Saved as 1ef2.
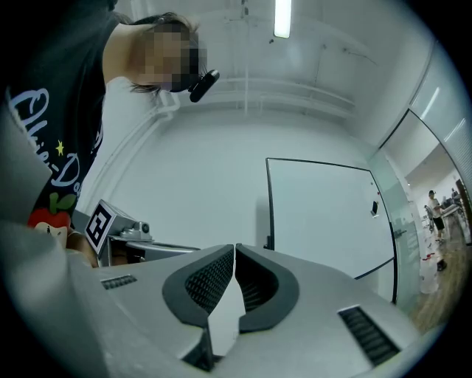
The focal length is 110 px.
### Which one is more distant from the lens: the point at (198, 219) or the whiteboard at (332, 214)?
The point at (198, 219).

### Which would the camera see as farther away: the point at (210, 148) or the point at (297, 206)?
The point at (210, 148).

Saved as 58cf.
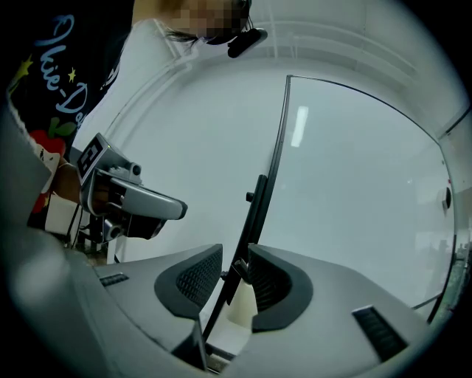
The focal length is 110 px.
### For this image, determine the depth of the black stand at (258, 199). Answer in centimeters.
24.5 centimetres.

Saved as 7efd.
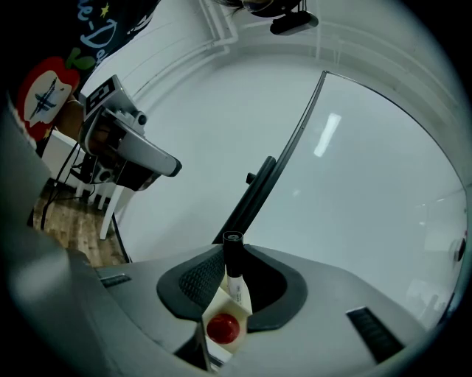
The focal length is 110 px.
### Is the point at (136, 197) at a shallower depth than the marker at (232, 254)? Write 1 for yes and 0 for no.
0

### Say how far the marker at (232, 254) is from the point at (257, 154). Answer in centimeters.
54.9 centimetres.

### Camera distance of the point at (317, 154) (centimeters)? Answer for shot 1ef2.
123.4 centimetres.

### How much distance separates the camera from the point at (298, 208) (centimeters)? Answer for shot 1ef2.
60.1 centimetres.

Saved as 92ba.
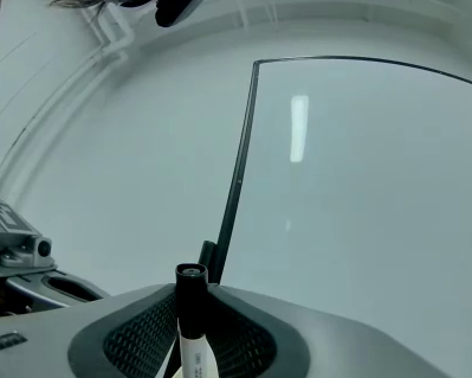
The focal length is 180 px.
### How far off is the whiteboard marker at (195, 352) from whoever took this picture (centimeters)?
8.8 centimetres.

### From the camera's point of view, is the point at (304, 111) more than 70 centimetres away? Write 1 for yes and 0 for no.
0

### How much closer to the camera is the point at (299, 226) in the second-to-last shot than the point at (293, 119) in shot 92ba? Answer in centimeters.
18.6 centimetres.

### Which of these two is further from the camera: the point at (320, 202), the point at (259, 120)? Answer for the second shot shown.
The point at (259, 120).

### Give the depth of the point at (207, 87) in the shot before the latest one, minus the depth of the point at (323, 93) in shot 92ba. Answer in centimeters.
64.2 centimetres.

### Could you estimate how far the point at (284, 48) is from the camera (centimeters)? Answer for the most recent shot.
111.9 centimetres.

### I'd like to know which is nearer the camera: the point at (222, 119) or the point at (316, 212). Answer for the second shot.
The point at (316, 212).

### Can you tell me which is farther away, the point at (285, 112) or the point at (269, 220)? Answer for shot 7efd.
The point at (285, 112).

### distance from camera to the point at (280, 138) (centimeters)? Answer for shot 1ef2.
138.9 centimetres.

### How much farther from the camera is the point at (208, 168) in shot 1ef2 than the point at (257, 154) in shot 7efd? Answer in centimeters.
58.0 centimetres.

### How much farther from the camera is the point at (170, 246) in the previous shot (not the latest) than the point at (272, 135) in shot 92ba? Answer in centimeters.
23.6 centimetres.

